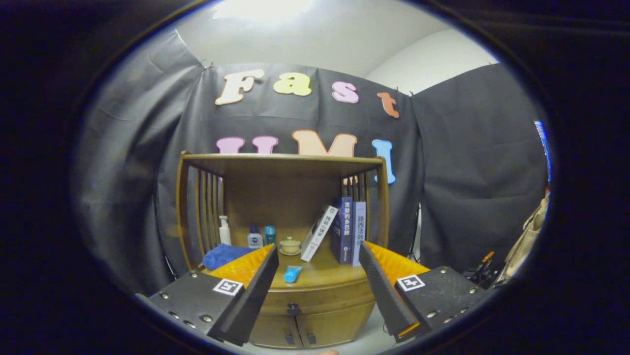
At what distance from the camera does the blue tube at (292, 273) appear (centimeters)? 38.1 cm
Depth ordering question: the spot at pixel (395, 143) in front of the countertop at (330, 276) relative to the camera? no
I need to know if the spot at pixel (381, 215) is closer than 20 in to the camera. yes
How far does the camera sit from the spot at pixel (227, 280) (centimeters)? 6.4 cm
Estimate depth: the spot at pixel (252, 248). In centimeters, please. 52.7 cm
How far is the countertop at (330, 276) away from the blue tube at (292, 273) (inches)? 4.5 in
